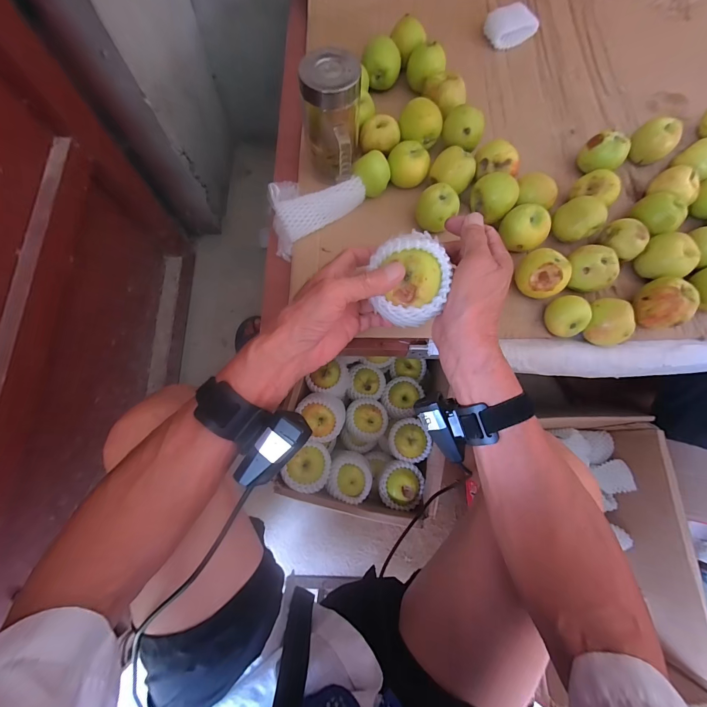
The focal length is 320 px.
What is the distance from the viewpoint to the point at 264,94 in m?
0.820

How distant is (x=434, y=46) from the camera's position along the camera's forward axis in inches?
19.91

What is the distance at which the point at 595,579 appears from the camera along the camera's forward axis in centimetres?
23.9

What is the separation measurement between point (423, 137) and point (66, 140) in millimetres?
552

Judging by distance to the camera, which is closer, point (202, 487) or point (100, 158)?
point (202, 487)

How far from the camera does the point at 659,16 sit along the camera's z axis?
0.633m

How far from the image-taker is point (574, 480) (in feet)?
0.858

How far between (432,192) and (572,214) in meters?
0.188

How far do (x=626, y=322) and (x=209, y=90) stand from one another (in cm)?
102.4

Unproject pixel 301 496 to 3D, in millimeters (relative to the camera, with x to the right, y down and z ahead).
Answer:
(-85, 234, 530)

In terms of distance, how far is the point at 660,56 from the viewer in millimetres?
598

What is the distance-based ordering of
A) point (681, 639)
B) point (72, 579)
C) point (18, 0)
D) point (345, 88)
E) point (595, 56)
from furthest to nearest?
point (595, 56) → point (681, 639) → point (18, 0) → point (345, 88) → point (72, 579)

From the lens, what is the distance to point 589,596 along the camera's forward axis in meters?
0.239

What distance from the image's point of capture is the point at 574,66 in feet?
1.906

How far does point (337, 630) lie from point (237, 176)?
1.095m

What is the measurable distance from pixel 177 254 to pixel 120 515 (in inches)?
30.07

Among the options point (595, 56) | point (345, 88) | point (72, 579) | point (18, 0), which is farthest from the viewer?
point (595, 56)

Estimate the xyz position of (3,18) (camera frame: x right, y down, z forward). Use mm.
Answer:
(-440, -421, 407)

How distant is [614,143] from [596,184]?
0.077 m

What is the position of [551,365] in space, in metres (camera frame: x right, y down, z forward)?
(0.255, 0.016, 0.417)

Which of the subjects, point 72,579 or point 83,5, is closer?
point 72,579

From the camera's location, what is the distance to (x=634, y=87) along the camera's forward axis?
1.881 ft
